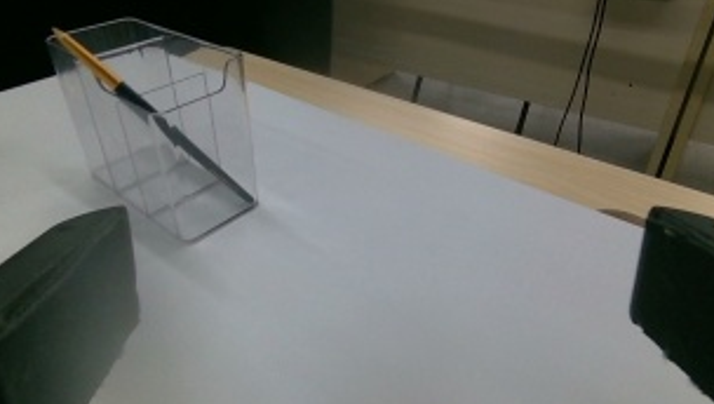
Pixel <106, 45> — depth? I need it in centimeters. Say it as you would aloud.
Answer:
thirty-three centimetres
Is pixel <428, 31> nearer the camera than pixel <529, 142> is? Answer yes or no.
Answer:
no
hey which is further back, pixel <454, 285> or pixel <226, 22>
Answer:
pixel <226, 22>
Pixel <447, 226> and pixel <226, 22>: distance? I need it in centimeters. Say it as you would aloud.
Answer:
ninety-three centimetres
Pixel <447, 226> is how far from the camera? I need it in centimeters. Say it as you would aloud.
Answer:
thirty-one centimetres
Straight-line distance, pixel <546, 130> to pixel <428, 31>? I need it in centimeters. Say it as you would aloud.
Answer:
fifty-eight centimetres
